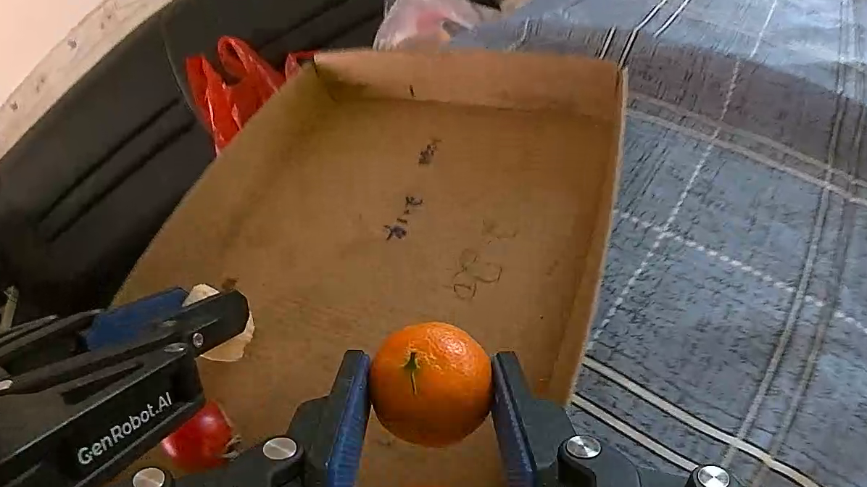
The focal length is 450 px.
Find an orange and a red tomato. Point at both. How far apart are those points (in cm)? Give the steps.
Orange: pixel (429, 383), depth: about 10.5 cm
Red tomato: pixel (199, 445), depth: about 14.4 cm
Difference in the image plane: about 9.8 cm
Depth difference = 14.4 - 10.5 = 3.9 cm
Distance = sqrt(difference in the image plane^2 + depth difference^2) = sqrt(9.8^2 + 3.9^2) = 10.5 cm
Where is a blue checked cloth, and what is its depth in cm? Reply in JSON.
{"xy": [695, 366], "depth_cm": 13.9}
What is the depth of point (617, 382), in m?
0.147
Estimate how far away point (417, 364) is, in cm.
10.7
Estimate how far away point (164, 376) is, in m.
0.094
